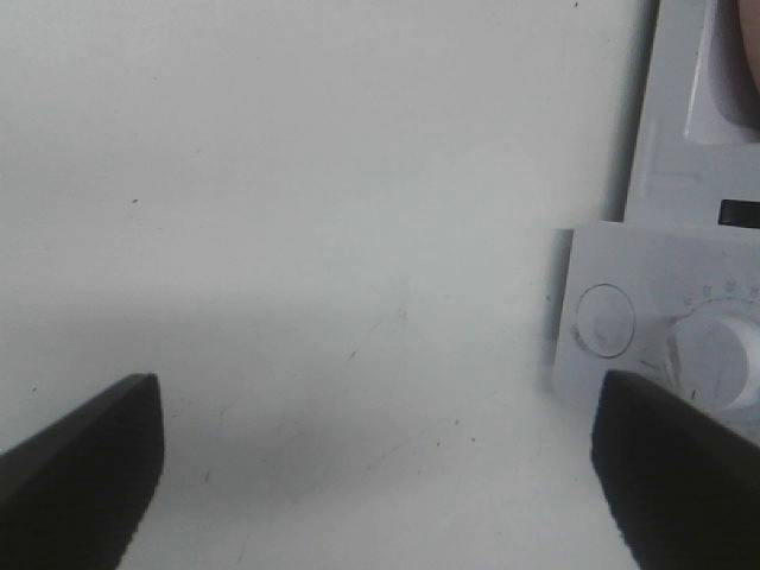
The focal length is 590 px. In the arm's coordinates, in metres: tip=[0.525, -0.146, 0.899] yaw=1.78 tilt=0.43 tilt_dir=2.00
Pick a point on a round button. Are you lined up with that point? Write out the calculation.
Round button: at (606, 320)
Spot straight below the gripper: (228, 248)
Error right in the image ≈ 0.179 m
Error up in the image ≈ -0.045 m
Image right, in the arm's axes = (cos(yaw), sin(yaw)) = (cos(1.78), sin(1.78)) = (-0.208, 0.978)
Image up, in the arm's axes = (-sin(yaw), cos(yaw)) = (-0.978, -0.208)
Move = error right × image right + error up × image up = 0.179 × (-0.208, 0.978) + (-0.045) × (-0.978, -0.208) = (0.007, 0.184) m
Goal = tip + move = (0.525, -0.146) + (0.007, 0.184) = (0.532, 0.038) m
Distance to move = √(0.007² + 0.184²) = 0.184 m
Lined up (within 0.02 m)? 0.184 ≥ 0.02, so no
